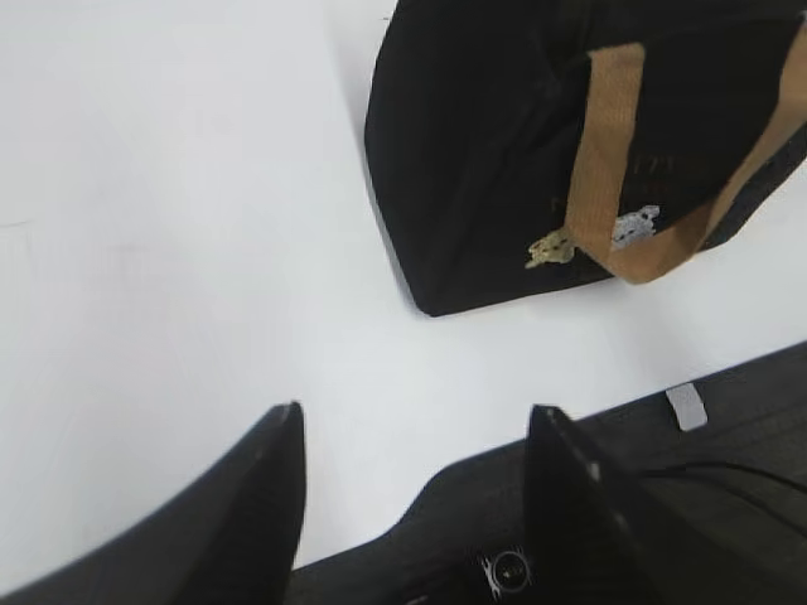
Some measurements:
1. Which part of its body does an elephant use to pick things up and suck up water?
An elephant uses its trunk.
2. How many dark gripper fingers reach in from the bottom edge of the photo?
Two
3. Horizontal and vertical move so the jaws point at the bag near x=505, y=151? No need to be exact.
4 centimeters to the right / 3 centimeters up
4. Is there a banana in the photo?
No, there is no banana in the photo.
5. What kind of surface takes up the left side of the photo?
A plain white surface
